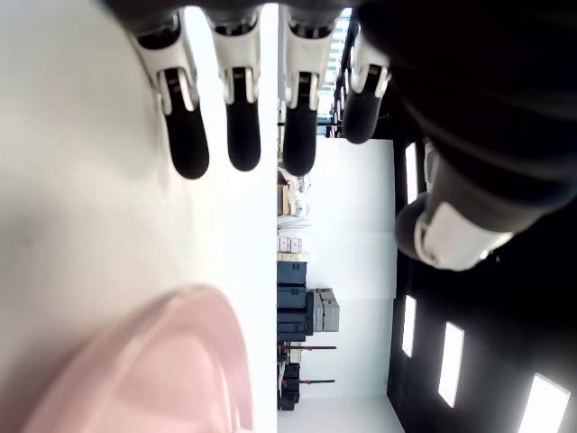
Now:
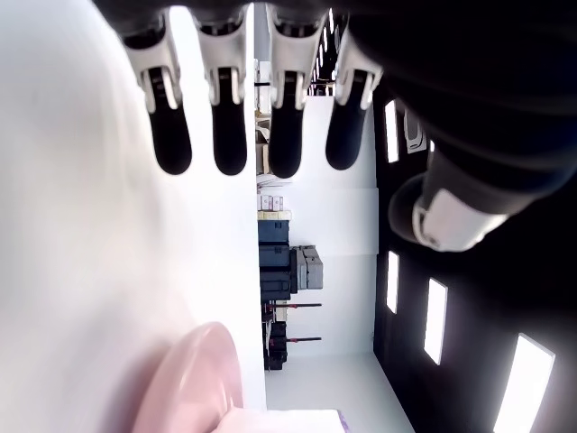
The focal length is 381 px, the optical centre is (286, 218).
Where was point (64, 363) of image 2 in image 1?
out of view
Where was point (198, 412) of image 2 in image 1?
[191, 421]
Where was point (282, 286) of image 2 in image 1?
[298, 328]
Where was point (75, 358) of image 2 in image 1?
out of view
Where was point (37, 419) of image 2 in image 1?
out of view
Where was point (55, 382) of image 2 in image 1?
out of view
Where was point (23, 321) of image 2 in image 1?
out of view
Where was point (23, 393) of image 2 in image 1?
out of view
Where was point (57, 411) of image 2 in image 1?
out of view
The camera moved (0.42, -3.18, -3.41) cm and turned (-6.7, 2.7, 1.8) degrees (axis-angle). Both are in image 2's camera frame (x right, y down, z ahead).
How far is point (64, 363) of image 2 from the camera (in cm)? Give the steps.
Match in image 1: out of view, so can't triangulate
Depth: about 7.2 cm
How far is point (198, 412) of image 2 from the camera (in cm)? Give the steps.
Match in image 1: (191, 421)
Lens distortion: too large to triangulate
Depth: about 15.1 cm
